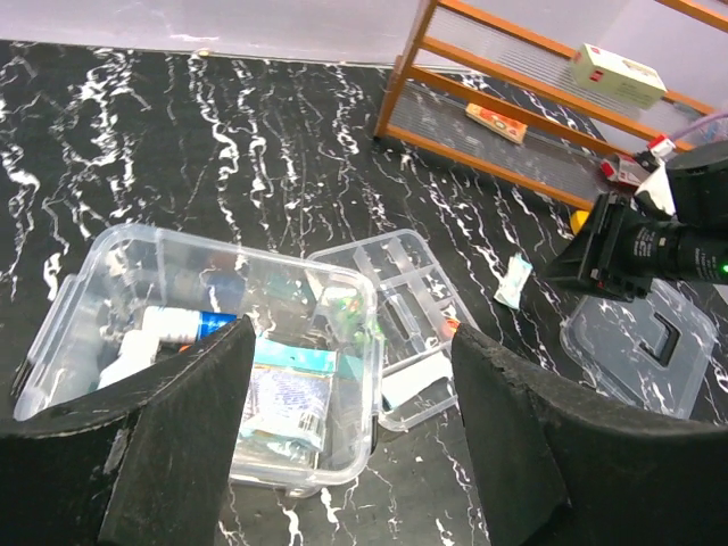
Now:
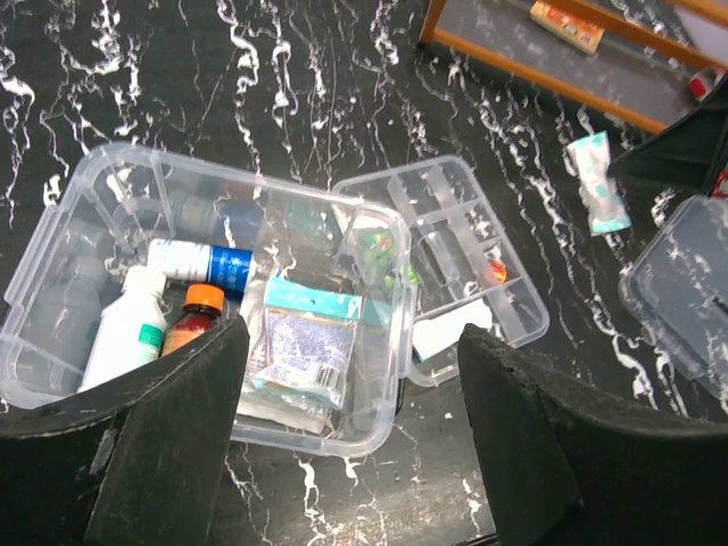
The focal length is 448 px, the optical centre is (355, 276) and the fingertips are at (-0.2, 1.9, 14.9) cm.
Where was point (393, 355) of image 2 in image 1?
[366, 397]
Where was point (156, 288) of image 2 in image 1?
[151, 351]
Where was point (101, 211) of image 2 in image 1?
[107, 281]
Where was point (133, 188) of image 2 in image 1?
[129, 262]
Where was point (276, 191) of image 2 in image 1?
[257, 260]
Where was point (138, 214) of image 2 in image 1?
[134, 285]
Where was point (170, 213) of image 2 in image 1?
[163, 283]
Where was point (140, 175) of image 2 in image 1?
[135, 251]
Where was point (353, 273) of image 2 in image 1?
[326, 333]
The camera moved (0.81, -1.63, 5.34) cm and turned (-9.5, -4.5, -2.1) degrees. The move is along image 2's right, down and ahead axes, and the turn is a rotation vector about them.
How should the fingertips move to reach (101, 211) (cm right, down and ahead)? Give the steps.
Match in image 1: (107, 281)
Lens distortion: small
Without the rotation = (107, 281) rotated by (9.5, 4.5, 2.1) degrees = (150, 199)
Parallax in x = 150 − 101 = 49 px
Pixels from centre = 150 − 355 = -205 px
Depth = (focal length × move right − pixels from centre × move ahead) / parallax = (448 × 0.81 − (-205) × 5.34) / 49 = (362.88 − (-1094.7)) / 49 = 1457.58 / 49 = 29.7 cm
Right of the camera ≈ -17.1 cm
Down from the camera ≈ -4.4 cm
Offset = (right, down, depth) − fingertips = (-17.1, -4.4, 29.7) − (-0.2, 1.9, 14.9) = (-16.9, -6.3, 14.8) cm
Is that point where the fingertips would close? no
